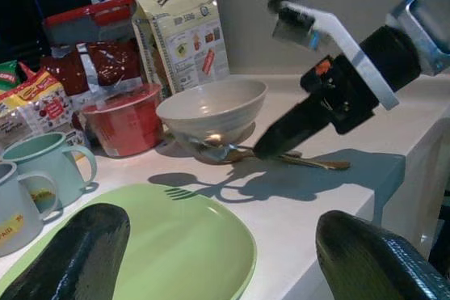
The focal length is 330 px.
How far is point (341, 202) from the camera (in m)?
0.303
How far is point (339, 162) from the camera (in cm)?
35.4
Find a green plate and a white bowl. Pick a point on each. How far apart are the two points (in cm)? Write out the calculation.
Green plate: pixel (187, 268), depth: about 27.4 cm
White bowl: pixel (233, 113), depth: about 39.7 cm
Offset across the image: about 16.8 cm
Depth offset = 39.7 - 27.4 = 12.3 cm
Total distance = sqrt(offset across the image^2 + depth offset^2) = sqrt(16.8^2 + 12.3^2) = 20.8 cm
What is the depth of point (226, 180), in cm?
38.0
